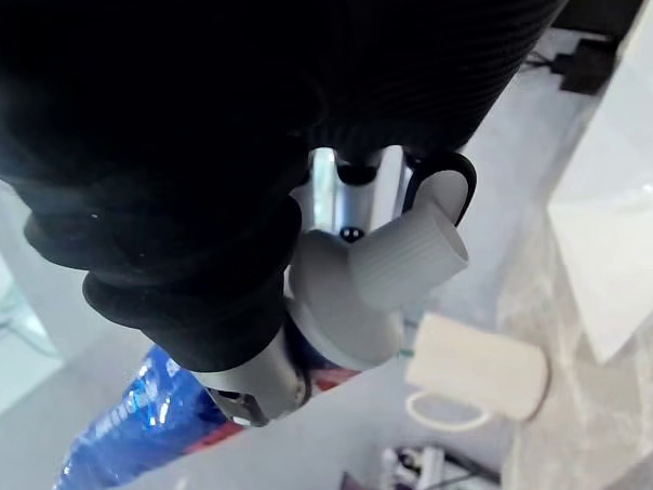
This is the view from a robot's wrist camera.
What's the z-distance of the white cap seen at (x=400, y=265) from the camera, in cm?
Roughly 8.3 cm.

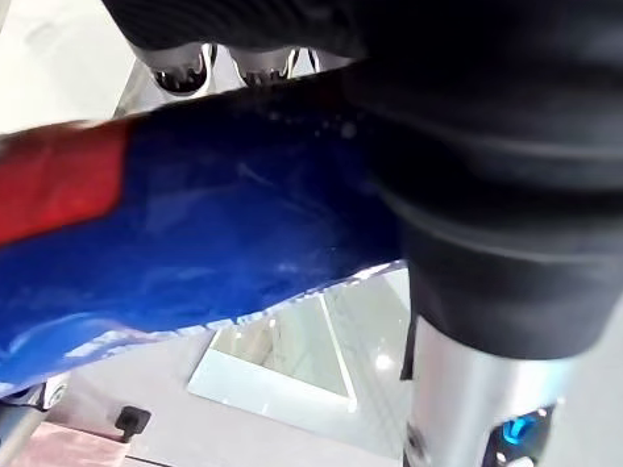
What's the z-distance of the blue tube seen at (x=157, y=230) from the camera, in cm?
Roughly 8.4 cm.

